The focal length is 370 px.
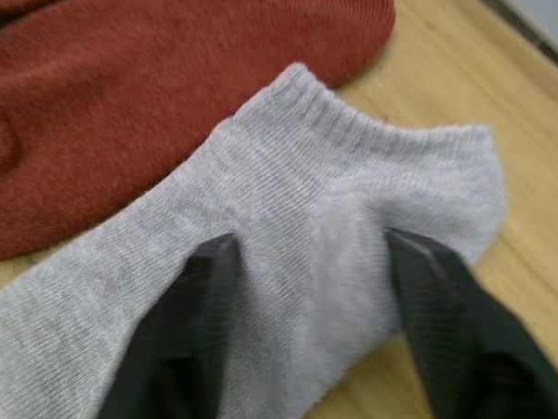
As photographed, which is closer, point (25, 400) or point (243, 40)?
point (25, 400)

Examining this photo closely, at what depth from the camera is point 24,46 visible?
12.8cm

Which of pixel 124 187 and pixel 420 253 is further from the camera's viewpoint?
pixel 124 187

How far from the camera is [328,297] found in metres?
0.094

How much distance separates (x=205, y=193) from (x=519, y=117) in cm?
12.7

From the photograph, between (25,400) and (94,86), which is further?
(94,86)

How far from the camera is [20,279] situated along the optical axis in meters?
0.098

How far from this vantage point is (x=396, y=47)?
0.486 feet

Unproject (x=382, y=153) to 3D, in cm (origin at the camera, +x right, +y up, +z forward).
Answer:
(3.2, 1.7, 11.2)

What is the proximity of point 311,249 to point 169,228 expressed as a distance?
0.135ft

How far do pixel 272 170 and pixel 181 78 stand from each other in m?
0.051

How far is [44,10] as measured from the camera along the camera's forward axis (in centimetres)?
13.1

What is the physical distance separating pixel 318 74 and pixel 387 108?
30 mm

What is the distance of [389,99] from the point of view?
0.142 m

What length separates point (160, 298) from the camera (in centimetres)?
7.3

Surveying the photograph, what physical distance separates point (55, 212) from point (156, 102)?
0.159 feet

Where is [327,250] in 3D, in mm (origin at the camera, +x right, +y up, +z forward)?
(13, -11, 100)

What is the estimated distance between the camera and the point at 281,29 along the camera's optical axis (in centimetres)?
13.5

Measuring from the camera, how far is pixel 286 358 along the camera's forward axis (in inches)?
3.76

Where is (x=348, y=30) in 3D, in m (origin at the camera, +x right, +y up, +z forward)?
(0.027, 0.069, 0.138)
